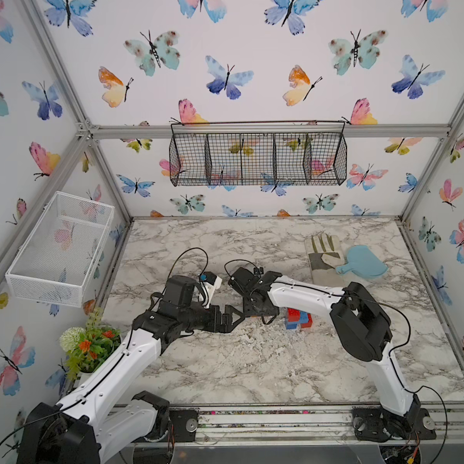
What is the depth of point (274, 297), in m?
0.674
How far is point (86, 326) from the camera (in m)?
0.776
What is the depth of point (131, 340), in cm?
52.9
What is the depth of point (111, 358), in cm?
50.1
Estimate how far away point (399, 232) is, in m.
1.204
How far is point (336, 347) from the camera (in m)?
0.888
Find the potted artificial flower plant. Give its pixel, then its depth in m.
(86, 348), 0.691 m
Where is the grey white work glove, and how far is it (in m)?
(330, 247), 1.123 m
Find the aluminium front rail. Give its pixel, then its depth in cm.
(294, 423), 76.4 cm
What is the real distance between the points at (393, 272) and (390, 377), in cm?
54.9
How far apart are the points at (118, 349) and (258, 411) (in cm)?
45.1
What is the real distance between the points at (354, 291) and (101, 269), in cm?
92.0
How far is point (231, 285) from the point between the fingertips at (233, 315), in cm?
8.5
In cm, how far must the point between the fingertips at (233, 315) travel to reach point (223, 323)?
9.6
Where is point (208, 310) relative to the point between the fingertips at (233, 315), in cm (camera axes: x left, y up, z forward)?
5.5, 3.2, -8.3
